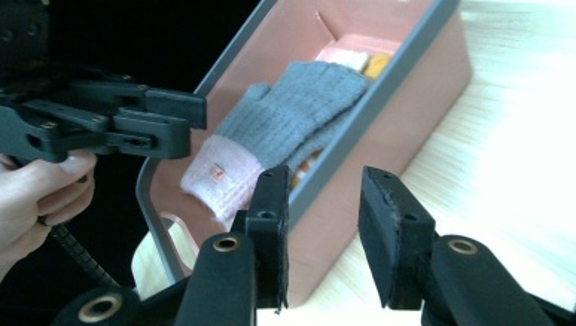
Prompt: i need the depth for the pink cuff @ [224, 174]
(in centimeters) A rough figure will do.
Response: About 24 cm from the camera.

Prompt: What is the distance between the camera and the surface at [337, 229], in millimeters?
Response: Maybe 220 mm.

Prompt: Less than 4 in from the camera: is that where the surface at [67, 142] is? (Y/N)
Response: N

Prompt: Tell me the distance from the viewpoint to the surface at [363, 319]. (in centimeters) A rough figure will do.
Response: That's 21 cm.

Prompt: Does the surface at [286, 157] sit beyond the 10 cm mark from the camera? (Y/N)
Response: Y

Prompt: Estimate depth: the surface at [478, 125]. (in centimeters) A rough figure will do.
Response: It's about 22 cm away.

